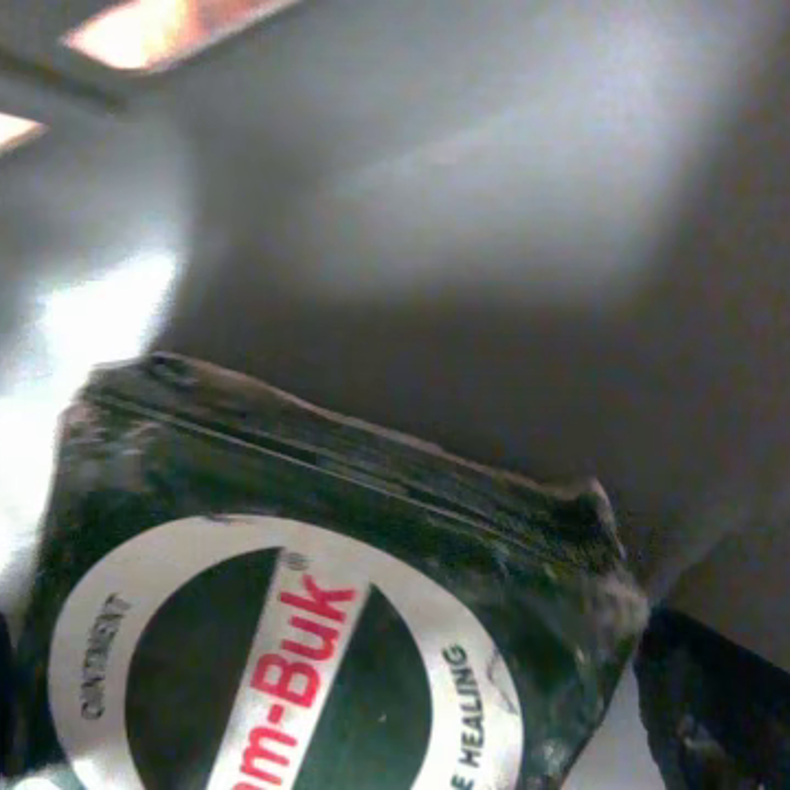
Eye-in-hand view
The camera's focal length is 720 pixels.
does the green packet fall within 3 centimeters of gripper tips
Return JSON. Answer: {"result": true}
